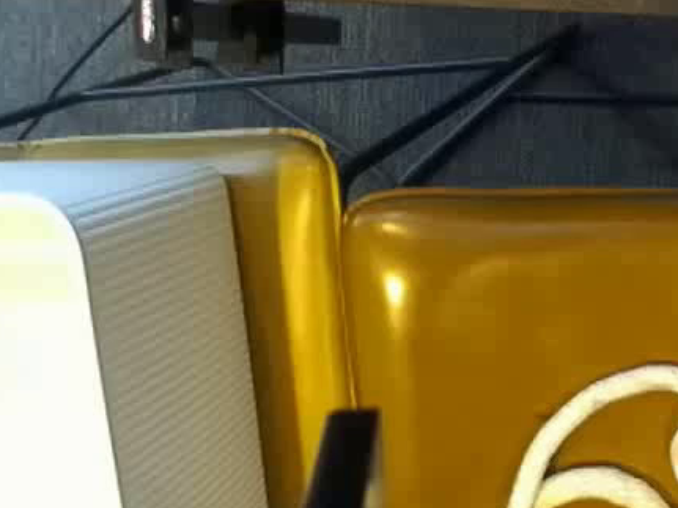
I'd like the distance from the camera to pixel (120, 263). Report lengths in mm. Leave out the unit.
563

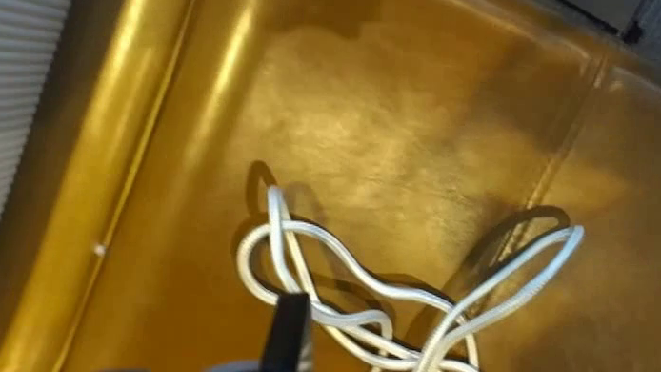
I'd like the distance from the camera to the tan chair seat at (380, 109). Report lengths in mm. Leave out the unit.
397

